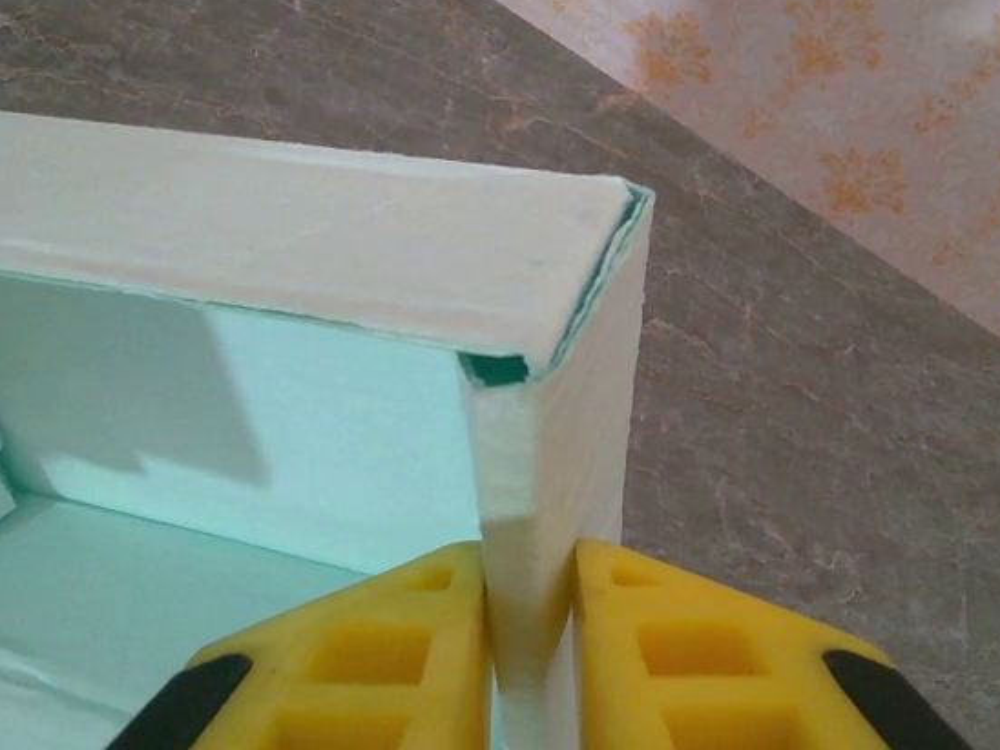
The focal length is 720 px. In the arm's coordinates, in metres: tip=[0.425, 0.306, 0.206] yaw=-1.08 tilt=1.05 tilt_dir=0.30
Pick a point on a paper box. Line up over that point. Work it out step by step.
Paper box: at (250, 375)
Going straight down, the gripper lands at: (533, 574)
Gap right in the image ≈ -0.044 m
Gap up in the image ≈ 0.041 m
Image right, in the arm's axes = (cos(yaw), sin(yaw)) = (cos(-1.08), sin(-1.08)) = (0.471, -0.882)
Image up, in the arm's axes = (-sin(yaw), cos(yaw)) = (0.882, 0.471)
Move = gap right × image right + gap up × image up = -0.044 × (0.471, -0.882) + 0.041 × (0.882, 0.471) = (0.015, 0.058) m
Target = tip + move = (0.425, 0.306) + (0.015, 0.058) = (0.440, 0.364) m
Distance to move = √(0.015² + 0.058²) = 0.060 m
Already lined up (within 0.02 m)? 0.060 ≥ 0.02, so no
